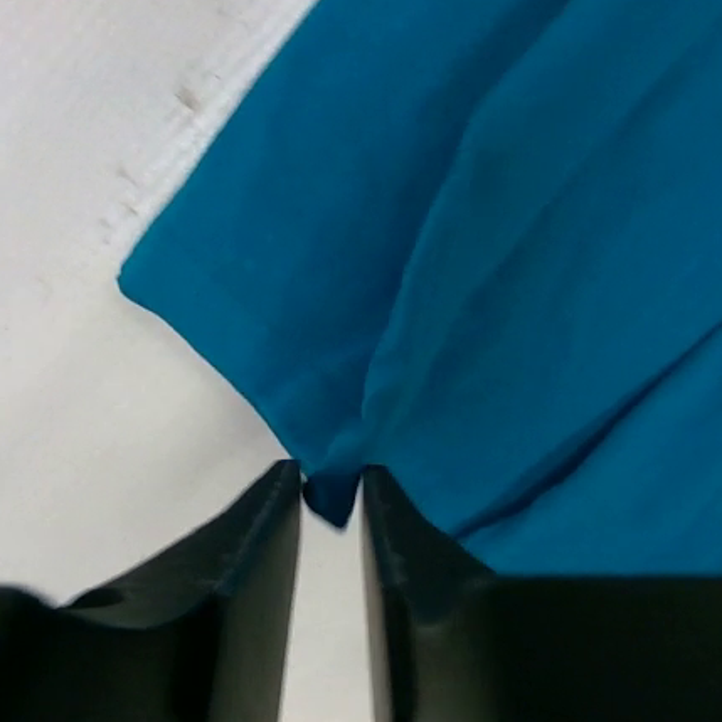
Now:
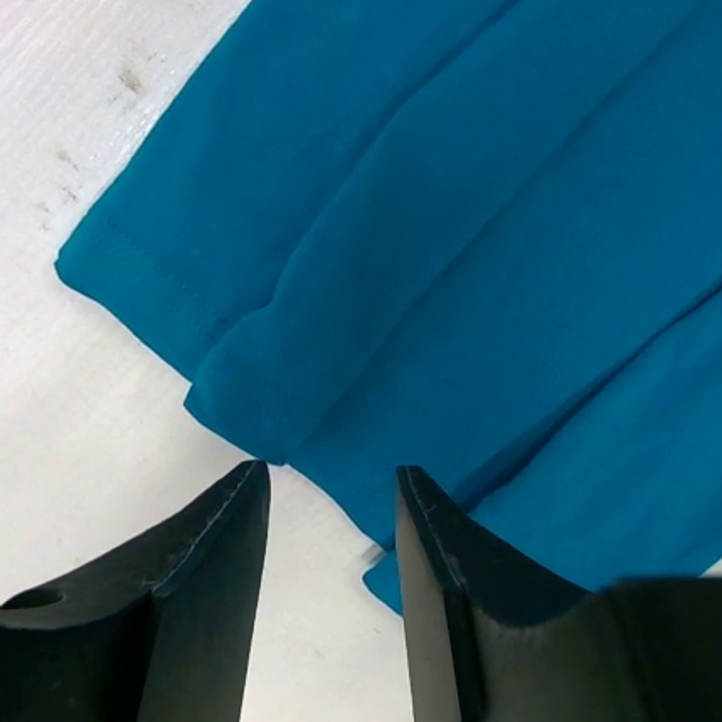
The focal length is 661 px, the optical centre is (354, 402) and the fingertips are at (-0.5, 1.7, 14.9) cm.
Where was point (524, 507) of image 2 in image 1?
[576, 506]
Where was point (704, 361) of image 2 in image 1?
out of view
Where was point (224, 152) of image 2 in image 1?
[279, 165]
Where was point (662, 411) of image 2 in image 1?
[713, 412]
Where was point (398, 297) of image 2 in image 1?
[452, 302]
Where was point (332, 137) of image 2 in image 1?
[383, 147]
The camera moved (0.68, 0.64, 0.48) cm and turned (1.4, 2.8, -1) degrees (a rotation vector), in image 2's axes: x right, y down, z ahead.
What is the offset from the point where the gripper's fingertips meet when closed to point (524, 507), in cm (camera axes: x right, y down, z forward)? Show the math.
In image 1: (576, 506)
Lens distortion: small
With the camera's turn undone = (576, 506) rotated by (-1.4, -2.8, 1) degrees = (539, 524)
Parallax in y = 524 − 507 = 17 px
Pixels from centre = 524 − 402 = 122 px
Depth = (focal length × move down − pixels from centre × move ahead) ÷ parallax = (661 × 0.64 − 122 × 0.48) ÷ 17 = (423.04 − 58.56) ÷ 17 = 364.48 ÷ 17 = 21.4 cm
Right of the camera = (x − centre x) × depth ÷ focal length = (524 − 354) × 21.4 ÷ 661 = 5.5 cm
Down from the camera = (y − centre y) × depth ÷ focal length = (507 − 402) × 21.4 ÷ 661 = 3.4 cm
Offset = (right, down, depth) − fingertips = (5.5, 3.4, 21.4) − (-0.5, 1.7, 14.9) = (6.0, 1.7, 6.5) cm
Between the fingers? no
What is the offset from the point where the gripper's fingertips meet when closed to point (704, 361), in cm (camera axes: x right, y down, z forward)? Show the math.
In image 1: out of view, so can't triangulate
Depth by eye ≈ 19.7 cm
Right of the camera = (x − centre x) × depth ÷ focal length = (704 − 354) × 19.7 ÷ 661 = 10.4 cm
Down from the camera = (y − centre y) × depth ÷ focal length = (361 − 402) × 19.7 ÷ 661 = -1.2 cm
Offset = (right, down, depth) − fingertips = (10.4, -1.2, 19.7) − (-0.5, 1.7, 14.9) = (10.9, -2.9, 4.8) cm
Between the fingers? no
